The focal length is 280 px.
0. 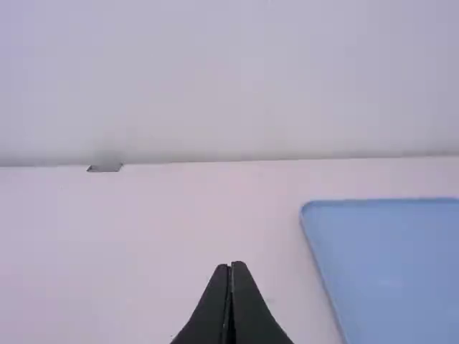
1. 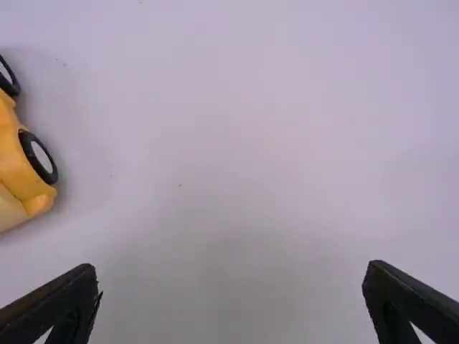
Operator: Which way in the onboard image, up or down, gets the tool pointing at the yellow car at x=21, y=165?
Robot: up
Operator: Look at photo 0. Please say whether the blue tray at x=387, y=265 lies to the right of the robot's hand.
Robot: yes
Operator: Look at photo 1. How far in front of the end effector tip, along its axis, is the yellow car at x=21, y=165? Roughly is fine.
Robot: around 35 mm
